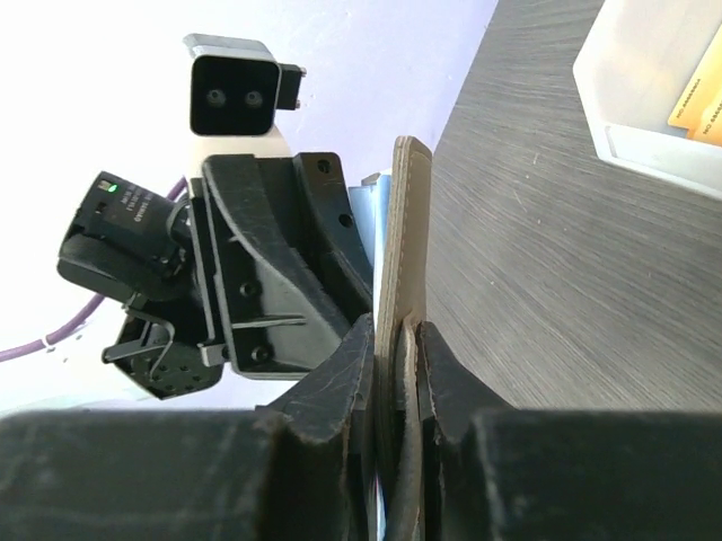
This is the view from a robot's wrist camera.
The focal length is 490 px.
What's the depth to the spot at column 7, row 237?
Depth: 68.4 centimeters.

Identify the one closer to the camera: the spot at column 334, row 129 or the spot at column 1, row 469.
The spot at column 1, row 469 is closer.

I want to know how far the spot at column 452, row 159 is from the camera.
It's 59.5 centimeters away.

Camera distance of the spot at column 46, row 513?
It's about 3.2 centimeters away.

